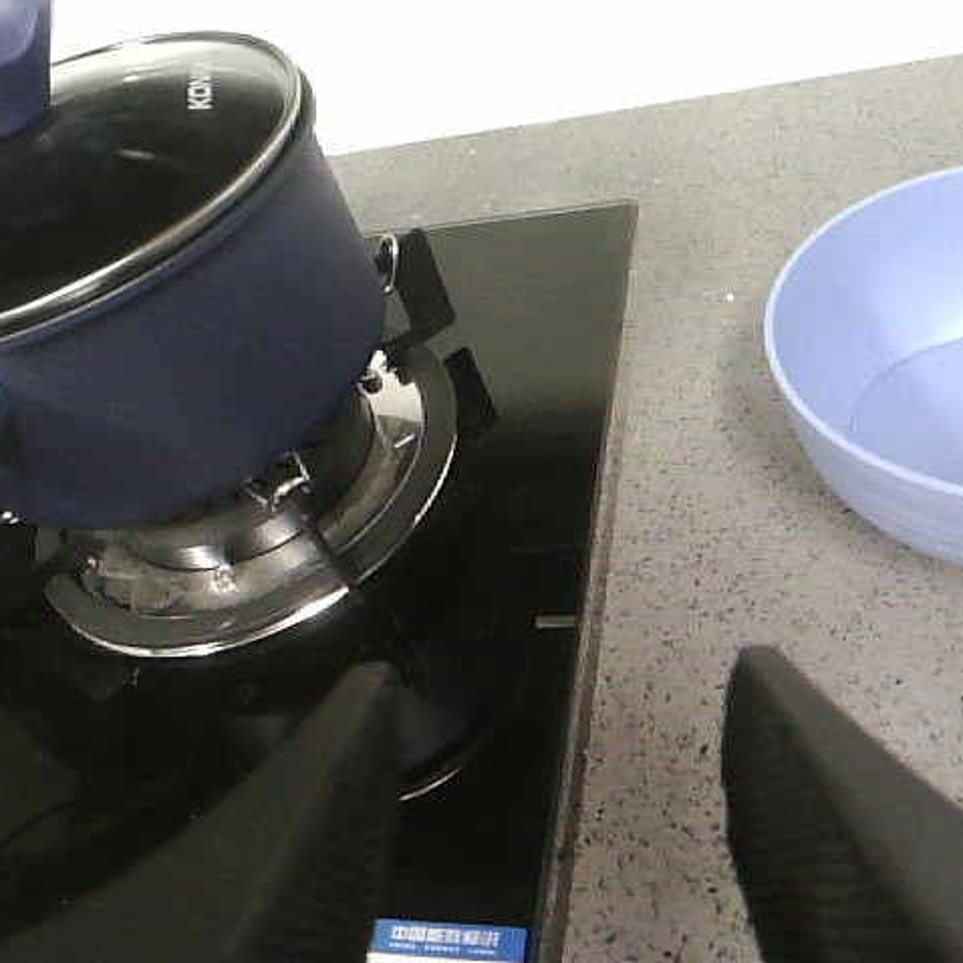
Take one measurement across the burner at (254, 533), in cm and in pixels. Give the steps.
True size ≈ 15.9 cm
Opposite edges: (75, 628), (455, 427)
Apparent size = √((455 - 75)² + (628 - 427)²) = 430 px
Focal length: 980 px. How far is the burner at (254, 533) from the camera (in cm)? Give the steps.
Depth = focal length · true size / apparent size = 980 · 15.9 / 430 = 36.2 cm
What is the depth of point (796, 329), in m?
0.319
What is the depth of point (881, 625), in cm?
30.6
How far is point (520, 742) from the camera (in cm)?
30.3
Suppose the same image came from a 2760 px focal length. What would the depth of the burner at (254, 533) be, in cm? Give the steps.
Depth = focal length · true size / apparent size = 2760 · 15.9 / 430 = 102.1 cm
